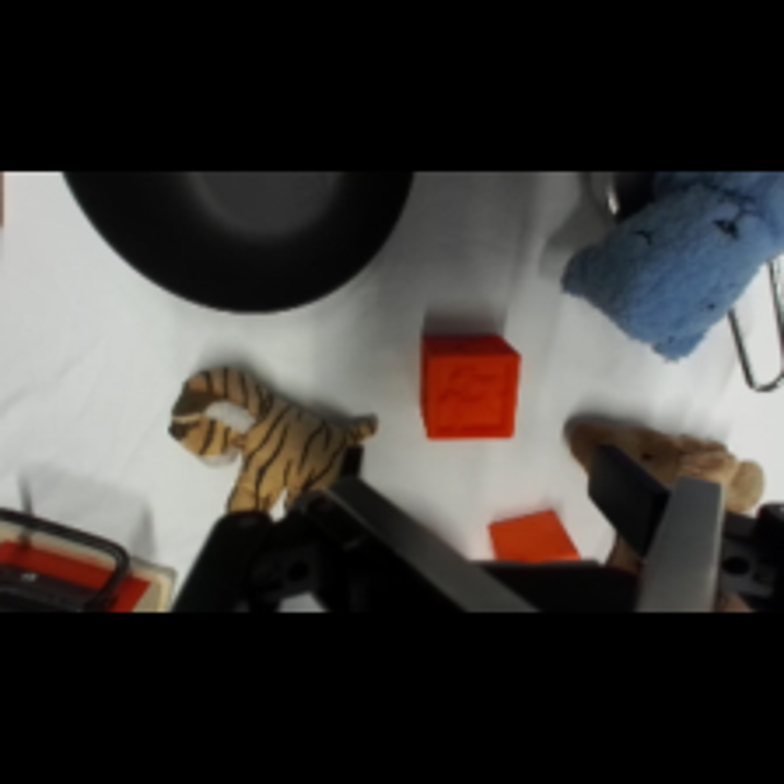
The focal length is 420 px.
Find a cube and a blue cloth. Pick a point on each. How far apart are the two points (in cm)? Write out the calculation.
Cube: at (470, 386), depth ≈ 26.5 cm
Blue cloth: at (677, 267), depth ≈ 20.0 cm
Difference in the image plane ≈ 10.1 cm
Depth difference = 26.5 - 20.0 = 6.5 cm
Total distance = √(difference in the image plane² + depth difference²) = √(10.1² + 6.5²) = 12.0 cm
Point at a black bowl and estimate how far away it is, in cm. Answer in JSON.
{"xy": [225, 239], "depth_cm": 26.8}
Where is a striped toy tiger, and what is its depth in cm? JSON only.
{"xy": [218, 418], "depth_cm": 26.2}
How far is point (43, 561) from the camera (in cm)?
34.2
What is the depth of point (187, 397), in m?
0.27
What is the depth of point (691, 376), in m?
0.32
